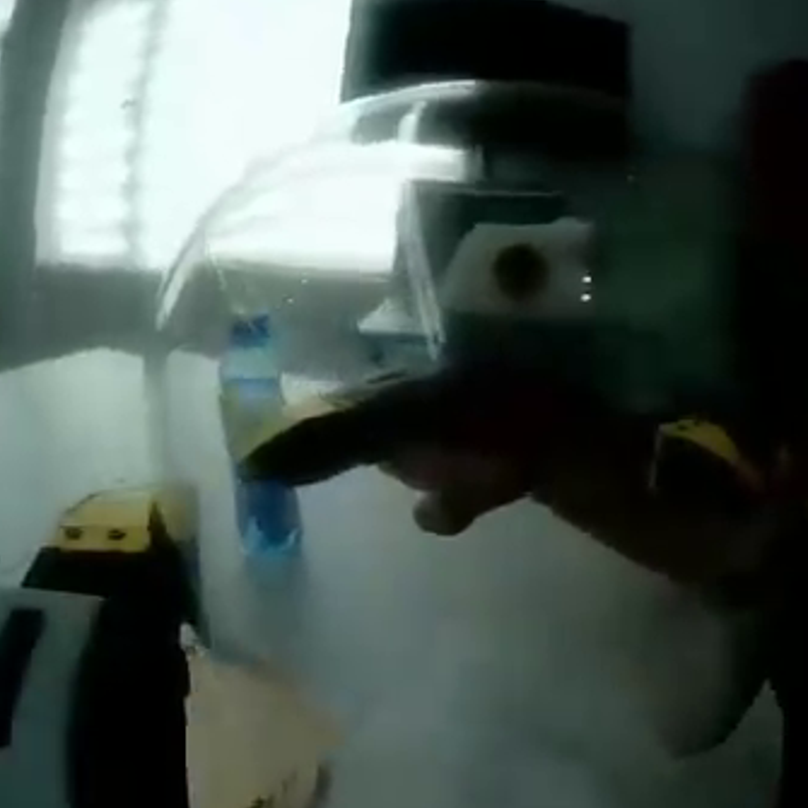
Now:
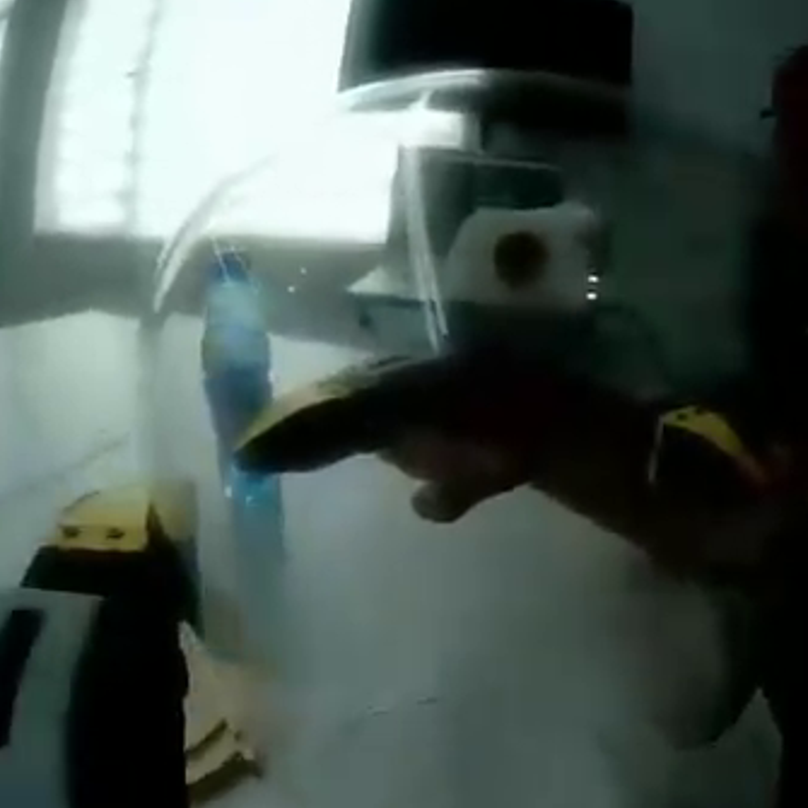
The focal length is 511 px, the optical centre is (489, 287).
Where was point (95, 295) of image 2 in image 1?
[101, 333]
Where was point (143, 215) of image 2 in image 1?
[145, 246]
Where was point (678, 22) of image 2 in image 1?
[675, 39]
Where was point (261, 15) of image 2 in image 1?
[256, 43]
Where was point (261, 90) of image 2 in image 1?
[259, 119]
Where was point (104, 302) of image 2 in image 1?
[111, 340]
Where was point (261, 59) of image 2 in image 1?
[258, 87]
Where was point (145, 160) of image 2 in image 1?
[146, 189]
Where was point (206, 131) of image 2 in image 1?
[205, 161]
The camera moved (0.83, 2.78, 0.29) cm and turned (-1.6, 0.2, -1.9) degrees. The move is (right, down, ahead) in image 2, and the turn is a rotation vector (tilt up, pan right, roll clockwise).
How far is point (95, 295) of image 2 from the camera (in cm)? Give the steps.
Match in image 1: (101, 333)
Lens distortion: too large to triangulate
Depth ≈ 146.2 cm
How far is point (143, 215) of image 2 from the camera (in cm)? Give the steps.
Match in image 1: (145, 246)
Lens distortion: too large to triangulate
Depth ≈ 141.1 cm
